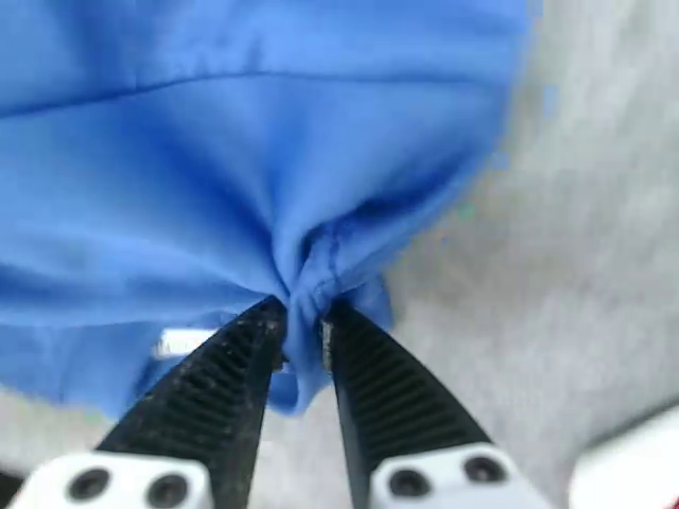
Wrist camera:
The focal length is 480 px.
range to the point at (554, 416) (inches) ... 6.2
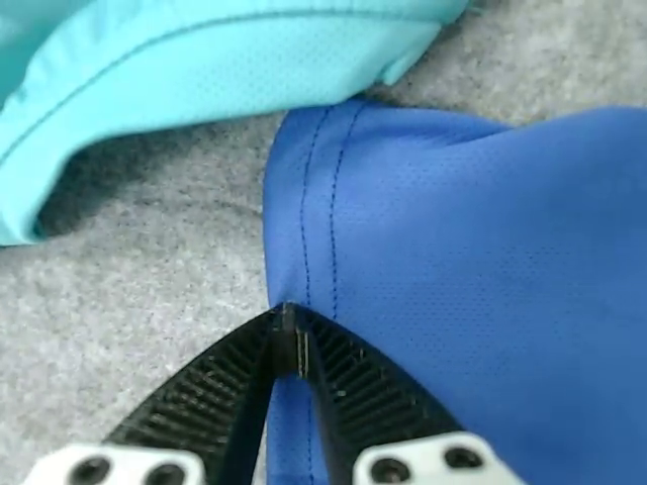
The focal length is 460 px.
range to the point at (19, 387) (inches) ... 5.2
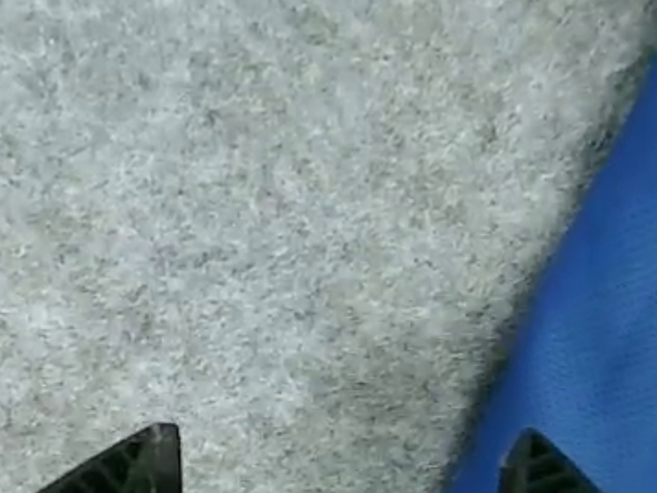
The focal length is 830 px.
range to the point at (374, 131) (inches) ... 6.3
